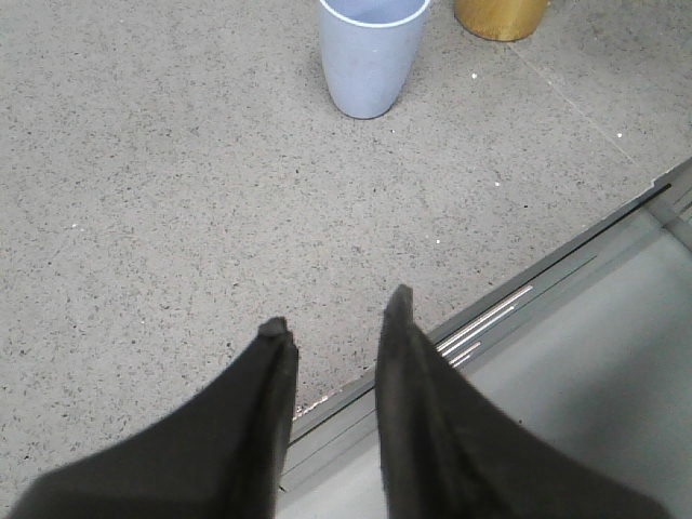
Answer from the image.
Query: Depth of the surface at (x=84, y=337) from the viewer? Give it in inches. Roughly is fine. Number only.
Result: 14
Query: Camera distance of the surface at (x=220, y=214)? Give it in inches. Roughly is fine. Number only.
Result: 15
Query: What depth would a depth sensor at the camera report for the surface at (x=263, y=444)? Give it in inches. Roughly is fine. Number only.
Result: 3
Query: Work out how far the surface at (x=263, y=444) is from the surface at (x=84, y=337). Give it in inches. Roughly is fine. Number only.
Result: 12
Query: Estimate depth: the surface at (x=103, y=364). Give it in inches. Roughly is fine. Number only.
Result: 13
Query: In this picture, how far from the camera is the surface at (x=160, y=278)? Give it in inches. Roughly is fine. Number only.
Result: 14
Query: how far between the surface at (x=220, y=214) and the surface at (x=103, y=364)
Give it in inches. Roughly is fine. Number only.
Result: 5
